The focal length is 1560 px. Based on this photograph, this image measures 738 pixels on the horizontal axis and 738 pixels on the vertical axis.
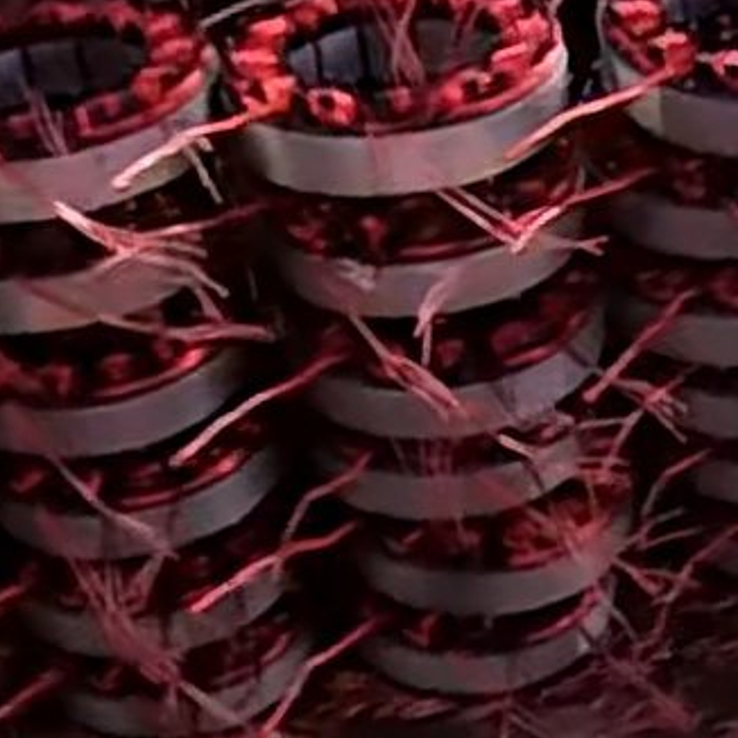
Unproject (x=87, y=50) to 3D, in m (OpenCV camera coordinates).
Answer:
(-0.076, -0.086, 0.436)

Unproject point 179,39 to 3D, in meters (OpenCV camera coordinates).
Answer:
(-0.048, -0.084, 0.409)

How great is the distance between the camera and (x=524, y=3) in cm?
42.0

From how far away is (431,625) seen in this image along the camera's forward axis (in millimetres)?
454

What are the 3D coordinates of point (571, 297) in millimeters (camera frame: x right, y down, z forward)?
(54, -19, 417)

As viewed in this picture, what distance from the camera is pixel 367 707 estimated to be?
46.9 centimetres

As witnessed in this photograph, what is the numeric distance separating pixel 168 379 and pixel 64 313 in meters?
0.036

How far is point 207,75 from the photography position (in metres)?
0.401

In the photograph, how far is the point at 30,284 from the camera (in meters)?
0.387

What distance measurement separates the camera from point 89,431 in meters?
0.401

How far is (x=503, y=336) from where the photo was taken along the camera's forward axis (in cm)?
40.2

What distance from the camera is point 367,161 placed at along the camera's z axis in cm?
37.9

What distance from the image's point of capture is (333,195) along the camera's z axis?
1.279ft
